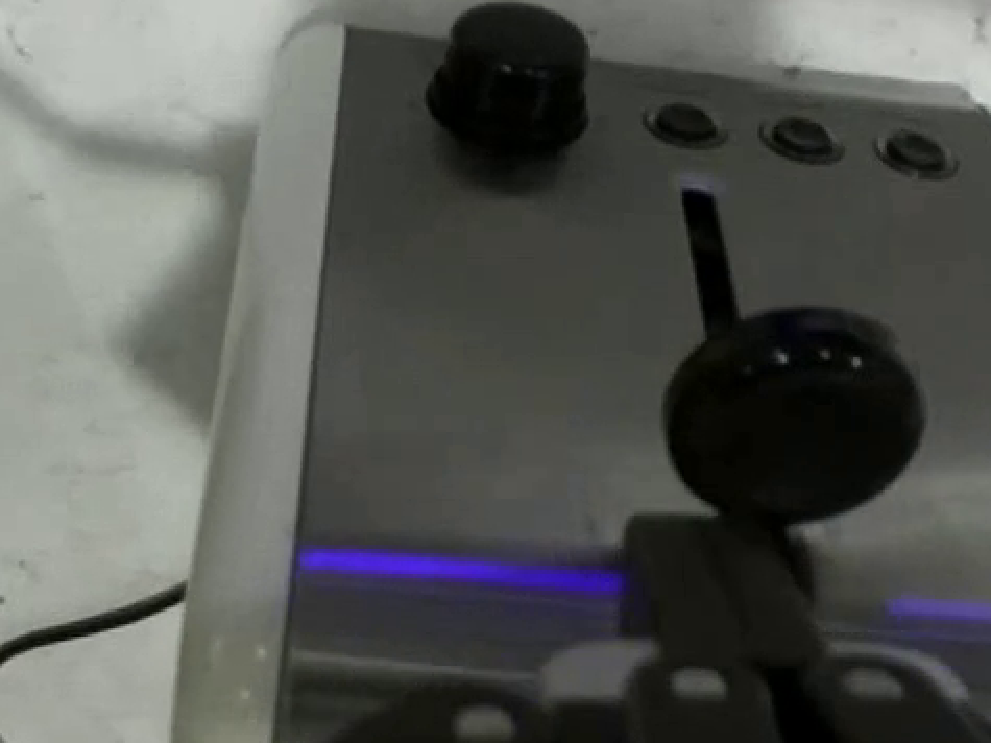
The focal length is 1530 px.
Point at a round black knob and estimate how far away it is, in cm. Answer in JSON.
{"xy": [793, 416], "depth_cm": 19.1}
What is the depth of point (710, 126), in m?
0.287
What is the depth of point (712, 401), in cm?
19.2
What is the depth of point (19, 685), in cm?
48.5
